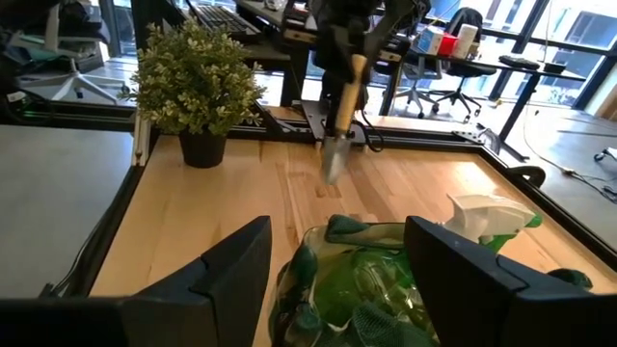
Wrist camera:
<question>To swap the green-and-white spray bottle at (489, 218) and the wooden handle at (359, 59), which way should someone at the camera slide the wooden handle, right or left?</question>
<answer>Right</answer>
<question>Seen from the camera, which direction should I sweep my arm to get from the wooden handle over to the green-and-white spray bottle at (489, 218): left or right?</question>
<answer>Right</answer>
<question>Suppose the picture is rotated 270 degrees counterclockwise. Is the dark pot at (202, 145) then in the top or bottom half?</question>
<answer>Top</answer>
<question>Suppose a sound pulse were emitted from the camera. Which would it hit sooner, the green-and-white spray bottle at (489, 218) or the wooden handle?</question>
<answer>The green-and-white spray bottle</answer>
<question>Does the left side of the frame lie nearer to the dark pot at (202, 145) than the right side does?</question>
<answer>Yes</answer>
<question>Suppose you list the objects from nearest to farthest relative to the camera. Is the wooden handle listed earlier than the green-and-white spray bottle at (489, 218)?</question>
<answer>No</answer>
